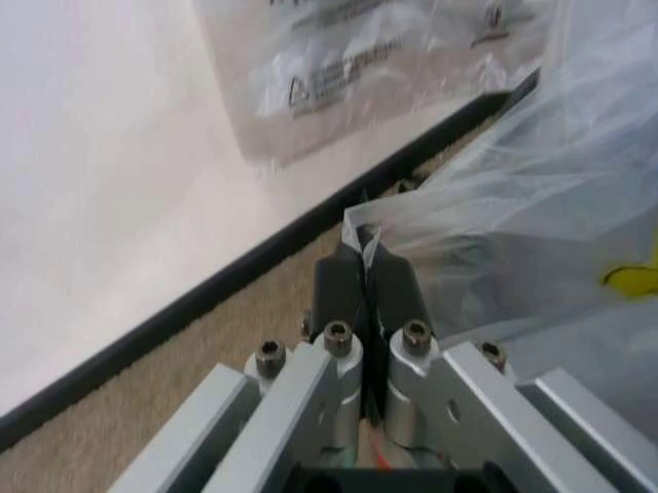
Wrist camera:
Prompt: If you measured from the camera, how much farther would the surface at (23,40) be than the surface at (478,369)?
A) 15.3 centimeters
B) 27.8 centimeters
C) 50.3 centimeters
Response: A

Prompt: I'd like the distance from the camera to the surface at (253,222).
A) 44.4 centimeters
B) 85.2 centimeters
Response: A

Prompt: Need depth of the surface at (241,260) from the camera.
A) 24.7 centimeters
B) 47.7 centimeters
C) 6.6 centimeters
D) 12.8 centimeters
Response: B

